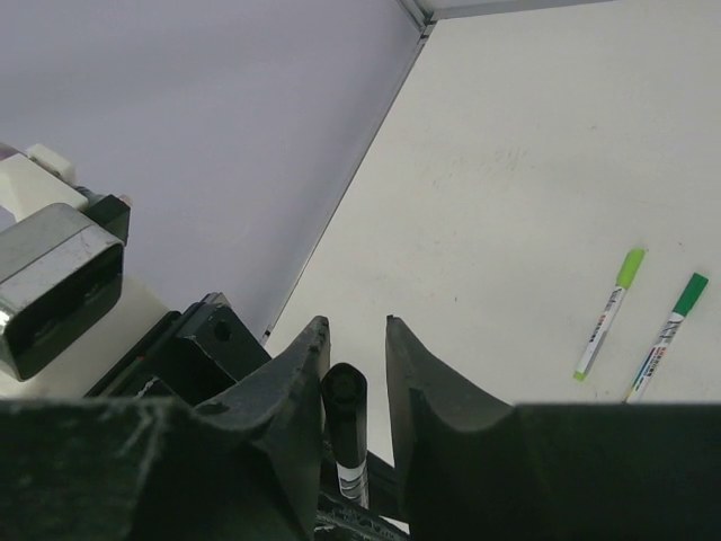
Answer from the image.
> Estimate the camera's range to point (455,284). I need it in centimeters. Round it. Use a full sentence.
In this image, the depth of point (455,284) is roughly 55 centimeters.
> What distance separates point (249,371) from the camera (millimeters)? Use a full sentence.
From the lens, point (249,371) is about 172 millimeters away.
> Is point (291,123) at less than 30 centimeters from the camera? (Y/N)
N.
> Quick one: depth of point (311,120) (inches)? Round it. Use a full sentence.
The range from the camera to point (311,120) is 30 inches.
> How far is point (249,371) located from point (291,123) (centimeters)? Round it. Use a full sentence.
A straight line from point (249,371) to point (291,123) would be 63 centimeters long.
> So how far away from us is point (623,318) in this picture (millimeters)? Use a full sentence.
The distance from the camera to point (623,318) is 421 millimeters.
